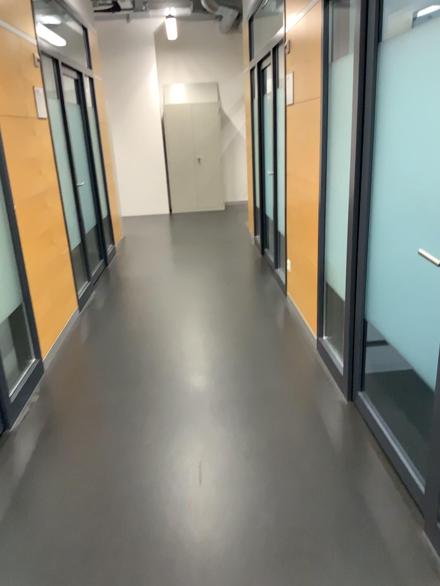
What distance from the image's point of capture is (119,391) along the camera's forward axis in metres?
2.86

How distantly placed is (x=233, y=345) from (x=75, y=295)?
1.45 metres

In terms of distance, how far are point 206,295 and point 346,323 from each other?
2.09 m

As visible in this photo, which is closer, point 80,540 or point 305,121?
point 80,540

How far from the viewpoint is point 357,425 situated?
242cm

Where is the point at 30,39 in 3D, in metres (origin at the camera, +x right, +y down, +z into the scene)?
(-1.24, -1.62, 3.17)

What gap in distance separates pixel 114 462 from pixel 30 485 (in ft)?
1.21

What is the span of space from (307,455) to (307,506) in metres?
0.32

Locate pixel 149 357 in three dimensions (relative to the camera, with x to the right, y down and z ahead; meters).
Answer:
(-0.47, 0.48, 3.29)

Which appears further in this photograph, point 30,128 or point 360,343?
point 30,128

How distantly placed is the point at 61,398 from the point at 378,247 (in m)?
1.93

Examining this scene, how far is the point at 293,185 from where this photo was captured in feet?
12.0

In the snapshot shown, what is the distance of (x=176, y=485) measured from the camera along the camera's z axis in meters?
2.07

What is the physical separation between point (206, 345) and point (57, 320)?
1.09m

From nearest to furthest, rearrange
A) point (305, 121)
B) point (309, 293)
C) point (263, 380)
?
1. point (263, 380)
2. point (305, 121)
3. point (309, 293)

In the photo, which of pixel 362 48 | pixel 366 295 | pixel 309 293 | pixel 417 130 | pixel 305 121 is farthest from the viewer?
pixel 309 293

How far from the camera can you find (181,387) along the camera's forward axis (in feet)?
9.43

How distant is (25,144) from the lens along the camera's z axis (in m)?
2.99

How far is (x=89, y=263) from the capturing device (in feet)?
15.8

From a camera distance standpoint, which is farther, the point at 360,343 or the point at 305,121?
the point at 305,121

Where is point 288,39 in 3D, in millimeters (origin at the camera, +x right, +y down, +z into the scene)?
(449, -1597, 3133)

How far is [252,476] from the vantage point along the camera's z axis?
2.11 m

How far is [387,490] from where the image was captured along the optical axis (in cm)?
197
